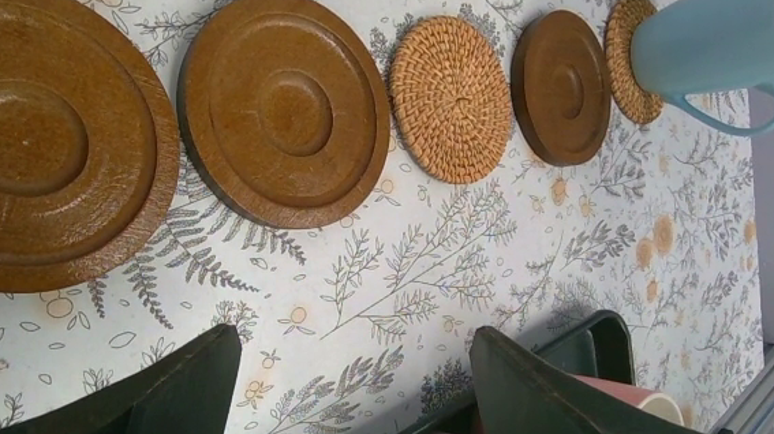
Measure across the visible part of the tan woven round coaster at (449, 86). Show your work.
Real size: about 9.6 cm
Opposite edges: (438, 17), (464, 181)
Apparent size = sqrt((464 - 438)^2 + (181 - 17)^2) = 166 px
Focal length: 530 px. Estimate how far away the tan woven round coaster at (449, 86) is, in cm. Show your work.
Distance = focal length * real size / apparent size = 530 * 9.6 / 166 = 30.7 cm
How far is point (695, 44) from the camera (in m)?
0.390
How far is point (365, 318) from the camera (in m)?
0.291
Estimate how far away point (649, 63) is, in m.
0.425
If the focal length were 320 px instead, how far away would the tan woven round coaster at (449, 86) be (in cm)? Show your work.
Distance = focal length * real size / apparent size = 320 * 9.6 / 166 = 18.5 cm
